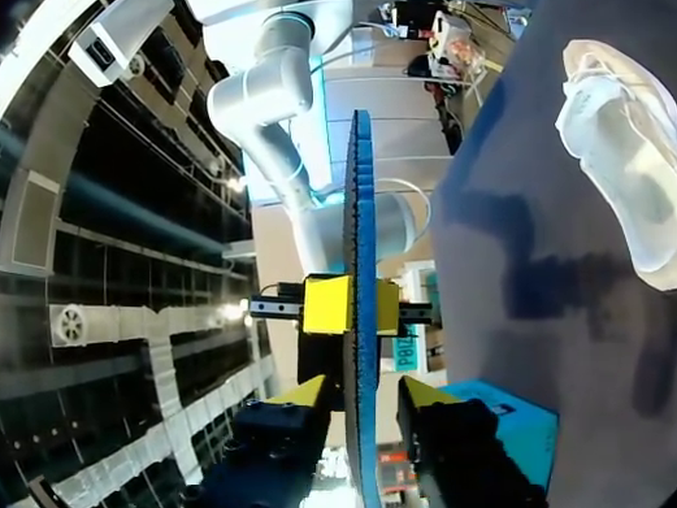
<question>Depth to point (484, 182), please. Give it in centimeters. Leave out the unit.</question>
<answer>56.4</answer>
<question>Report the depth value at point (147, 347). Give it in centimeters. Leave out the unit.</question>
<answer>300.7</answer>
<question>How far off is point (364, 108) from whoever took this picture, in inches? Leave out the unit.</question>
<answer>94.9</answer>
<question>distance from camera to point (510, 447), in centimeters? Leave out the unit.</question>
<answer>28.2</answer>
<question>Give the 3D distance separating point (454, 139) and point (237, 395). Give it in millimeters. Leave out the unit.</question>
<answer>5645</answer>
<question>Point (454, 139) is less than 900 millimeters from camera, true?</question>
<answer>No.</answer>
